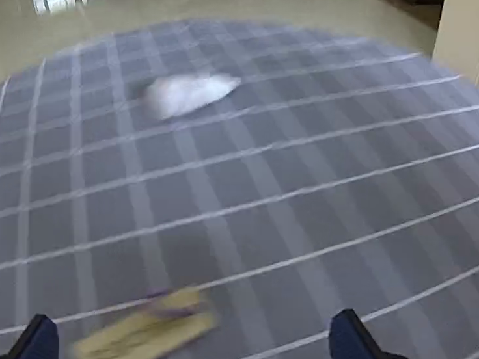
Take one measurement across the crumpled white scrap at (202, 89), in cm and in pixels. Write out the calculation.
Actual size ≈ 7.0 cm
Edges: (144, 102), (240, 82)
Size in pixels = sqrt((240 - 144)^2 + (102 - 82)^2) = 98 px
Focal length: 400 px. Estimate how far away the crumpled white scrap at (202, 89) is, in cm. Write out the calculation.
Distance from the camera = focal length * actual size / size in pixels = 400 * 7.0 / 98 = 28.6 cm
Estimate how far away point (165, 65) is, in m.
0.306
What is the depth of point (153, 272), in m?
0.183
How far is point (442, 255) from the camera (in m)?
0.173
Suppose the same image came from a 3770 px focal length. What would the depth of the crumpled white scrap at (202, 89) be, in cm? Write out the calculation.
Distance from the camera = focal length * actual size / size in pixels = 3770 * 7.0 / 98 = 269.3 cm
